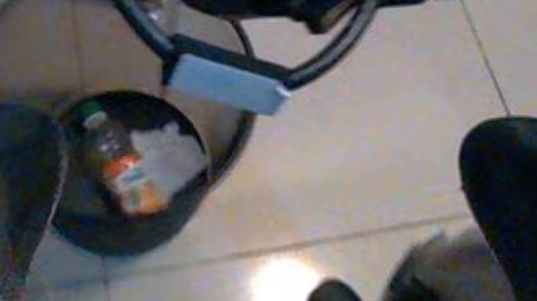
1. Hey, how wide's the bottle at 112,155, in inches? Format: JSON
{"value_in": 2.1}
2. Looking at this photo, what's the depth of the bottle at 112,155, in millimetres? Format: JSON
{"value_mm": 714}
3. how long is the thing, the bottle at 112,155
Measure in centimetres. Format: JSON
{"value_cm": 14.0}
